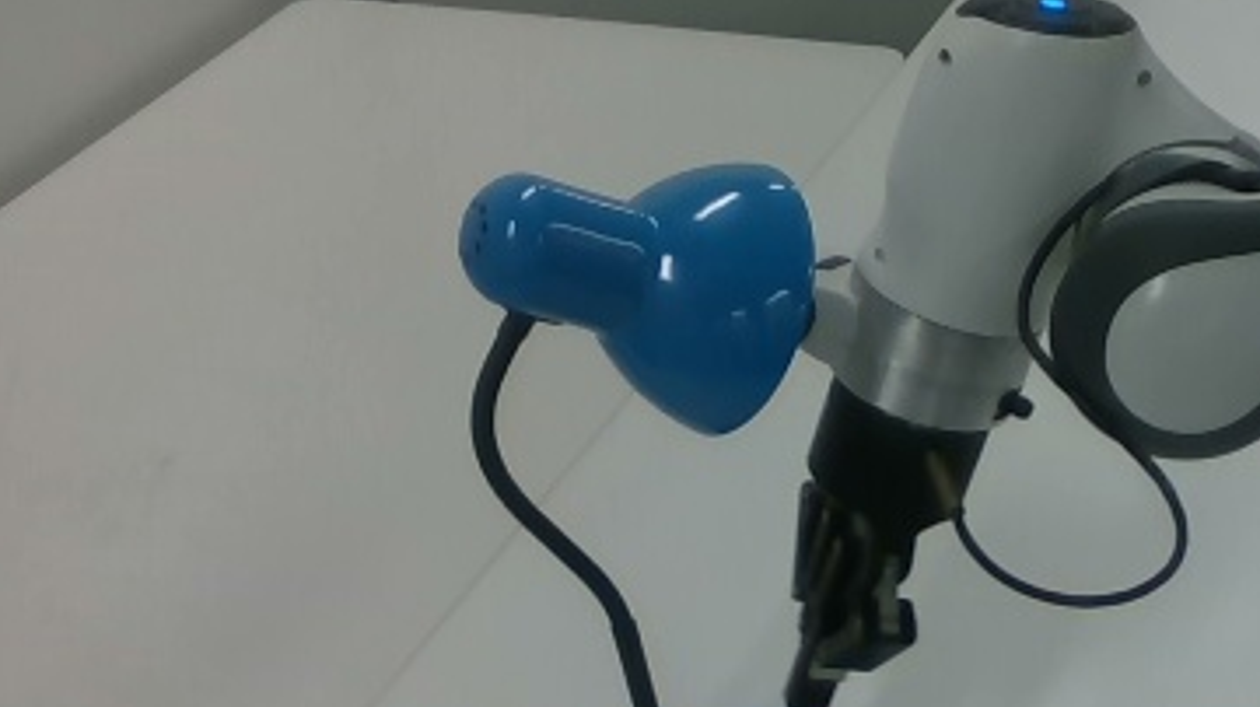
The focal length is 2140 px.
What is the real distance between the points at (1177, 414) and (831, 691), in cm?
28.4
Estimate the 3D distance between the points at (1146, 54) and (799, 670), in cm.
33.5
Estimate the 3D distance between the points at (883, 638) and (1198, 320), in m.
0.235
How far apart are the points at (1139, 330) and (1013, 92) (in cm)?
11.9
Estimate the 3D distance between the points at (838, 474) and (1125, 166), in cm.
18.3
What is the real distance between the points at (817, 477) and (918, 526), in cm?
5.0
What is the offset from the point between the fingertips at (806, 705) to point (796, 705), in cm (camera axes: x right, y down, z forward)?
-0.5, -0.1, -1.0
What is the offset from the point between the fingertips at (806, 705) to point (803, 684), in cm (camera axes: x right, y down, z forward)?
-0.1, -1.1, -1.6
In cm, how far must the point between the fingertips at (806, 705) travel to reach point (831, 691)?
2.4
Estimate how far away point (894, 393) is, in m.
0.898
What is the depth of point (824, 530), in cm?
98.3
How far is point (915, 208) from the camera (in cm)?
86.5
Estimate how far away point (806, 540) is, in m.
1.021
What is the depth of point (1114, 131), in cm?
85.3
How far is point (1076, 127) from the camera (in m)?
0.841
